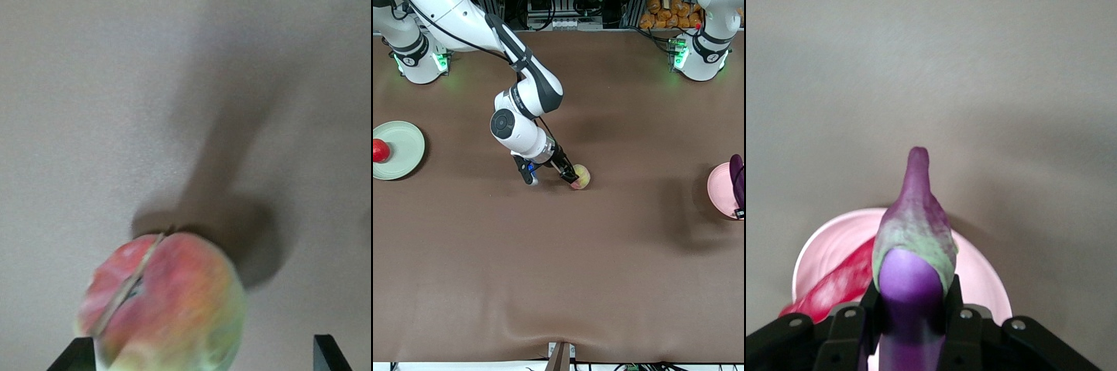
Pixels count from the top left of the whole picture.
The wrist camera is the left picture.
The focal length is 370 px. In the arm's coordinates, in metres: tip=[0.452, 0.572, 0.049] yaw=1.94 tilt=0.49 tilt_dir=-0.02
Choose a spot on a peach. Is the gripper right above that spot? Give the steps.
Peach: at (164, 316)
Where the gripper would land: (205, 342)
Offset right in the picture: about -0.013 m
Offset up in the picture: about 0.025 m
Picture right, in the arm's axes = (cos(yaw), sin(yaw)) = (cos(1.94), sin(1.94)) = (-0.361, 0.933)
Picture up, in the arm's axes = (-sin(yaw), cos(yaw)) = (-0.933, -0.361)
Move = offset right * picture right + offset up * picture up = -0.013 * (-0.361, 0.933) + 0.025 * (-0.933, -0.361) = (-0.019, -0.021) m
Target = tip + move = (0.452, 0.572) + (-0.019, -0.021) = (0.433, 0.551) m
Distance to move = sqrt((-0.019)^2 + (-0.021)^2) = 0.028 m
Lined up (within 0.02 m)? 0.028 >= 0.02, so no
